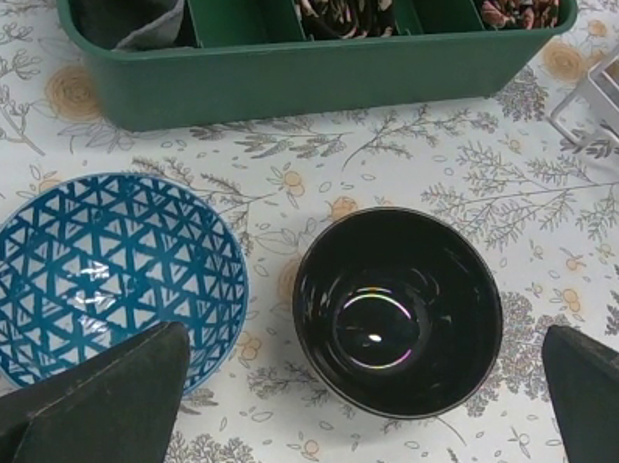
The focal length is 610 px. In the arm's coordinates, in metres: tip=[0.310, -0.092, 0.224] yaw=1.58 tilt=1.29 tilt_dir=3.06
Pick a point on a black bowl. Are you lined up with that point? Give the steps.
Black bowl: pixel (398, 317)
Where the gripper would land if it went straight down: (255, 439)
Error right in the picture: about 0.075 m
Error up in the picture: about 0.070 m
Picture right, in the arm's axes = (cos(yaw), sin(yaw)) = (cos(1.58), sin(1.58)) = (-0.009, 1.000)
Picture up, in the arm's axes = (-sin(yaw), cos(yaw)) = (-1.000, -0.009)
Move = error right * picture right + error up * picture up = 0.075 * (-0.009, 1.000) + 0.070 * (-1.000, -0.009) = (-0.071, 0.074) m
New position = tip + move = (0.310, -0.092) + (-0.071, 0.074) = (0.239, -0.018) m
Distance to move = sqrt((-0.071)^2 + 0.074^2) = 0.103 m
Lined up (within 0.02 m)? 0.103 >= 0.02, so no
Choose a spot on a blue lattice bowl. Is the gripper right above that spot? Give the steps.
Blue lattice bowl: pixel (111, 255)
Where the gripper would land if it went straight down: (255, 439)
Error right in the picture: about -0.086 m
Error up in the picture: about 0.088 m
Picture right, in the arm's axes = (cos(yaw), sin(yaw)) = (cos(1.58), sin(1.58)) = (-0.009, 1.000)
Picture up, in the arm's axes = (-sin(yaw), cos(yaw)) = (-1.000, -0.009)
Move = error right * picture right + error up * picture up = -0.086 * (-0.009, 1.000) + 0.088 * (-1.000, -0.009) = (-0.087, -0.087) m
New position = tip + move = (0.310, -0.092) + (-0.087, -0.087) = (0.223, -0.179) m
Distance to move = sqrt((-0.087)^2 + (-0.087)^2) = 0.123 m
Lined up (within 0.02 m)? 0.123 >= 0.02, so no
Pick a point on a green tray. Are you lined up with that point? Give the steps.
Green tray: pixel (246, 64)
Where the gripper would land if it went straight down: (255, 439)
Error right in the picture: about -0.030 m
Error up in the picture: about 0.181 m
Picture right, in the arm's axes = (cos(yaw), sin(yaw)) = (cos(1.58), sin(1.58)) = (-0.009, 1.000)
Picture up, in the arm's axes = (-sin(yaw), cos(yaw)) = (-1.000, -0.009)
Move = error right * picture right + error up * picture up = -0.030 * (-0.009, 1.000) + 0.181 * (-1.000, -0.009) = (-0.181, -0.032) m
New position = tip + move = (0.310, -0.092) + (-0.181, -0.032) = (0.129, -0.124) m
Distance to move = sqrt((-0.181)^2 + (-0.032)^2) = 0.184 m
Lined up (within 0.02 m)? 0.184 >= 0.02, so no
